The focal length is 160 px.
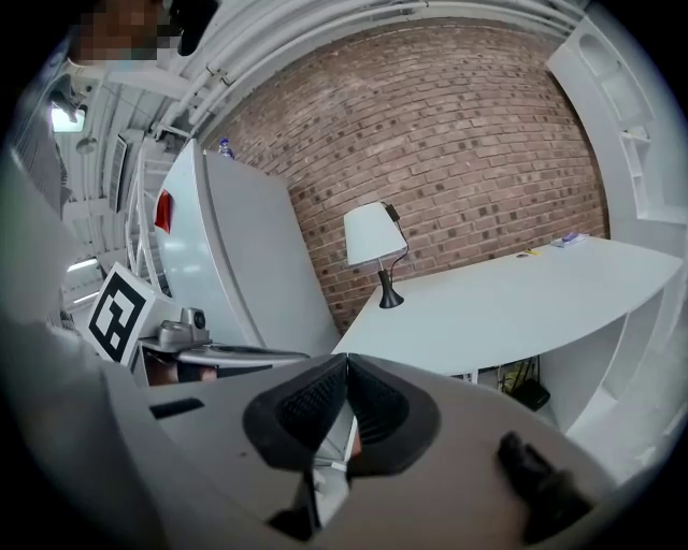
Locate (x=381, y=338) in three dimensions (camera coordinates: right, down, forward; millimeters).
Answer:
(86, 184, 410)

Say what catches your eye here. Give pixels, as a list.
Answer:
- desk [505,301]

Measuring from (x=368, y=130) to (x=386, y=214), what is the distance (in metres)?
0.606

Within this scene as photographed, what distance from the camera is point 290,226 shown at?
0.806 m

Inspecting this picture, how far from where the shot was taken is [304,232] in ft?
3.104

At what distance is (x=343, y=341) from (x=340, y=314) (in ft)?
1.822

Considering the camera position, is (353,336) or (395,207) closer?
(353,336)

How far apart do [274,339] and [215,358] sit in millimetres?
490

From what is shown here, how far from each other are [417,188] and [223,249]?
86.0 centimetres

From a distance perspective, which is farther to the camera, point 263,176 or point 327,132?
point 327,132

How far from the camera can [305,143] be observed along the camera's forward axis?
2.650 feet

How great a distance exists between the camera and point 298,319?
2.195 ft

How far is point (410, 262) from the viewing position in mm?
819

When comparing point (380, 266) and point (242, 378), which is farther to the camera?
point (380, 266)

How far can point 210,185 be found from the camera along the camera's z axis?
1.261 feet

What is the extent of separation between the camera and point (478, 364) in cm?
21.4

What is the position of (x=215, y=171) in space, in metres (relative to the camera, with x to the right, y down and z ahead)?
(-0.460, -0.342, 0.408)

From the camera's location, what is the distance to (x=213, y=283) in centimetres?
38.6
